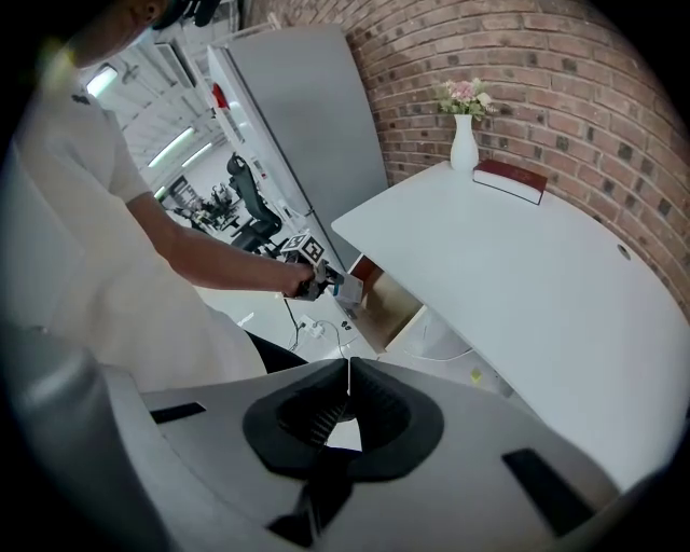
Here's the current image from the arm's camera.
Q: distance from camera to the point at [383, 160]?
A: about 905mm
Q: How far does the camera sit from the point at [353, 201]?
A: about 884mm
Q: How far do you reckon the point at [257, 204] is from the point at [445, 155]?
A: about 1590mm
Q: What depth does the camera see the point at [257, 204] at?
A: about 1425mm
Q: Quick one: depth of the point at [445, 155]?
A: about 567mm
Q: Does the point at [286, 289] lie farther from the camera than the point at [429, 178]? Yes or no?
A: no
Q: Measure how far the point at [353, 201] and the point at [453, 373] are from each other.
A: about 1136mm
